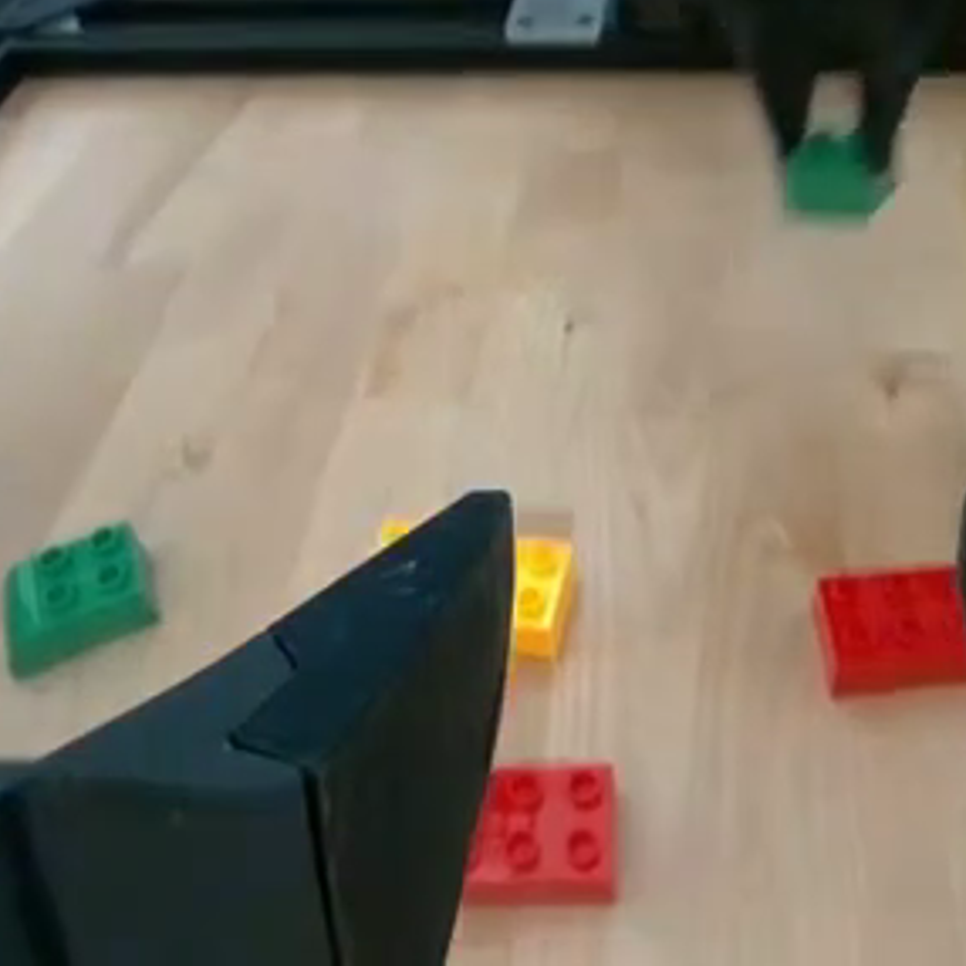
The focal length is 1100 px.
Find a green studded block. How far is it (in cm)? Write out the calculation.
Location: (832, 190)
Opposite edges: (785, 177), (883, 177)
Apparent span = 883 - 785 = 98 px
Real span ≈ 3.4 cm
Depth = focal length · real span / apparent span = 1100 · 3.4 / 98 = 38.2 cm
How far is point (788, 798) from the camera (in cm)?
31.1
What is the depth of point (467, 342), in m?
0.45
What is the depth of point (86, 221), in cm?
51.4
